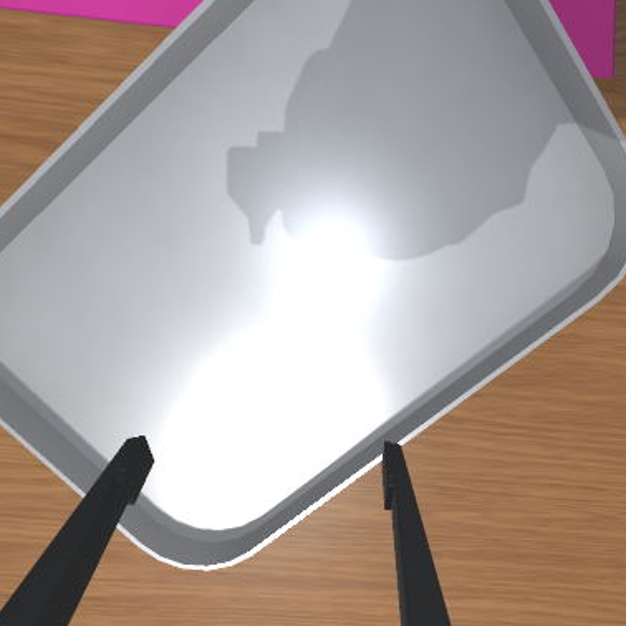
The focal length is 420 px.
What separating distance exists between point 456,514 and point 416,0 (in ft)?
0.803

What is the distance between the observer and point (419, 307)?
7.98 inches

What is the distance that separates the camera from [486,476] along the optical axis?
215 mm

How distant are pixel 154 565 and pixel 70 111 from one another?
0.234m

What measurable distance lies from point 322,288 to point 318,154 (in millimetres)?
58

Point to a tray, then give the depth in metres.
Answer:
(298, 227), 0.202 metres

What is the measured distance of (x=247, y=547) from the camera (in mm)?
212

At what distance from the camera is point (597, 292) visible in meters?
0.180

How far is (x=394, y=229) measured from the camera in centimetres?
19.9

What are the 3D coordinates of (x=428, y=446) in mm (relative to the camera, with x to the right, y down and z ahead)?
(63, 72, 215)

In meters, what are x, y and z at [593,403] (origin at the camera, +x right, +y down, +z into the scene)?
(0.149, 0.047, 0.205)

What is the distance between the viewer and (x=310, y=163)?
198 mm

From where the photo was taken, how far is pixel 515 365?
8.11 inches

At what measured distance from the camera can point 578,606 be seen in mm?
223
